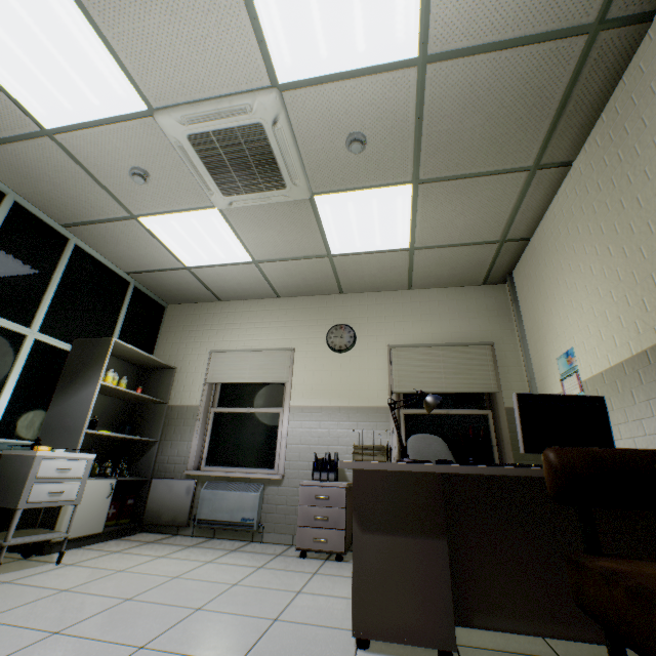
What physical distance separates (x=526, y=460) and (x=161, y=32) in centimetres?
497

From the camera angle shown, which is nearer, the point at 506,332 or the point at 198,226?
the point at 198,226

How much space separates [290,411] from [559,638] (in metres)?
3.34

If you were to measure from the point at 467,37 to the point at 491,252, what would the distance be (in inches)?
93.9

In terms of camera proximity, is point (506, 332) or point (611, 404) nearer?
point (611, 404)

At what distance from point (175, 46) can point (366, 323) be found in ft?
11.5

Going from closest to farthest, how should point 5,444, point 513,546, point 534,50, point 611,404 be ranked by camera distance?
1. point 513,546
2. point 534,50
3. point 611,404
4. point 5,444

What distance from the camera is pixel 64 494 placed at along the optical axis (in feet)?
9.22

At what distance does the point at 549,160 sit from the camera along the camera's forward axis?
109 inches

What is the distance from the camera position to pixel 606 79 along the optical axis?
7.20 feet

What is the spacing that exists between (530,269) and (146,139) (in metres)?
4.05

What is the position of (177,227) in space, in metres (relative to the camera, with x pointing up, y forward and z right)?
(1.15, 3.74, -1.71)

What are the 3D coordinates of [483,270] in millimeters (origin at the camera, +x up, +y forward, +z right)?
(755, 4273, 2023)

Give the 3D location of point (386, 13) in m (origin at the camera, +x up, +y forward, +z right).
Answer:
(1.85, 1.93, 0.35)

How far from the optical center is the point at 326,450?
13.7 feet

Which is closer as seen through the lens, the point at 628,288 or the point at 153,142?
the point at 628,288

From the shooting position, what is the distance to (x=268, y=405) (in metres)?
4.74

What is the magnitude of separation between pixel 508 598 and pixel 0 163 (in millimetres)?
5050

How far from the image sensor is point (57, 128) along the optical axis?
106 inches

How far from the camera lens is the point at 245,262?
14.3ft

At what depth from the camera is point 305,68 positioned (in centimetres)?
221

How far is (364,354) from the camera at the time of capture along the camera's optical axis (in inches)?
180

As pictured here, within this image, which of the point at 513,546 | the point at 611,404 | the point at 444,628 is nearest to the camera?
the point at 444,628
